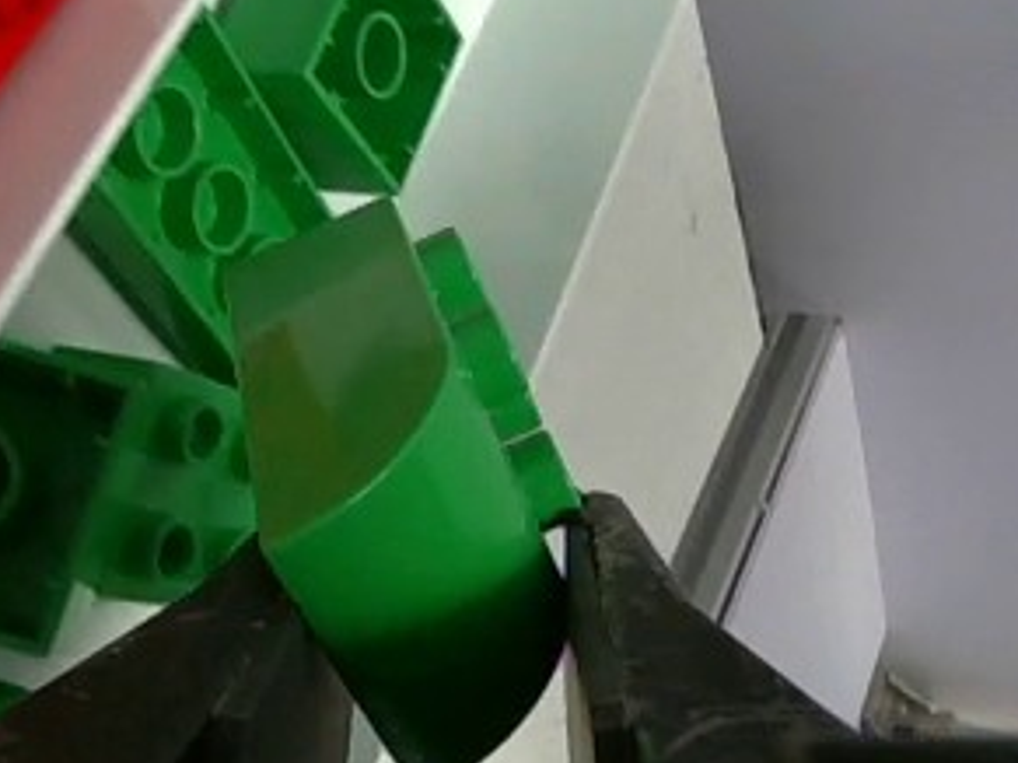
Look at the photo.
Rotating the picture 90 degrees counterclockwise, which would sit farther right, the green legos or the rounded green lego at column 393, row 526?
the rounded green lego
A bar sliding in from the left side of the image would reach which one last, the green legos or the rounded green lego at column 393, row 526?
the rounded green lego
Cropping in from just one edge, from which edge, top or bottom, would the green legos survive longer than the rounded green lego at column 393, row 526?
bottom
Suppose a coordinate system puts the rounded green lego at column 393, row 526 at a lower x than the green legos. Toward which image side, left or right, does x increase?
left
